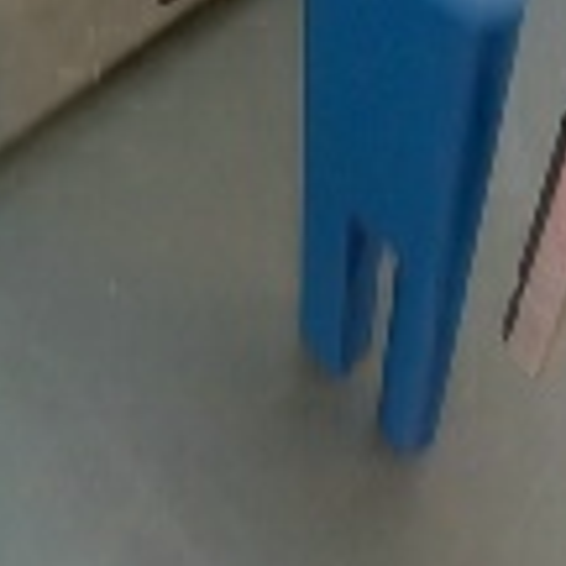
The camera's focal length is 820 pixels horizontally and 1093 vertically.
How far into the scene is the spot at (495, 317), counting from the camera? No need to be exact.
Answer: 22 cm.
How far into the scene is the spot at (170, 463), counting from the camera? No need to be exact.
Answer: 20 cm.
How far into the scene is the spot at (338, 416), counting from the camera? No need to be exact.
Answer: 20 cm.
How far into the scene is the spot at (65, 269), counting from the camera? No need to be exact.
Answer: 22 cm.
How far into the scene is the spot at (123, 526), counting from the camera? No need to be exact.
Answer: 19 cm.
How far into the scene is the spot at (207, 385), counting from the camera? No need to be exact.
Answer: 21 cm.
